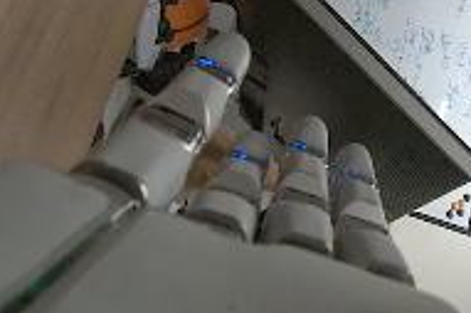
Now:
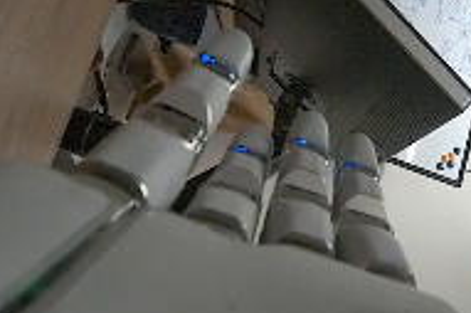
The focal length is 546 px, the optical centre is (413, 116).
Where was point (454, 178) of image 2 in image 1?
[466, 226]
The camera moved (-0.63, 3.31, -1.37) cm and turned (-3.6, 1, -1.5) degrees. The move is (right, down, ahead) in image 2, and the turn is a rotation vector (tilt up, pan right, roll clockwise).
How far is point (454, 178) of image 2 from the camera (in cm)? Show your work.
In image 1: (466, 226)
Lens distortion: small, but non-square pixels can throw off triangulation
Estimated depth ≈ 206.8 cm
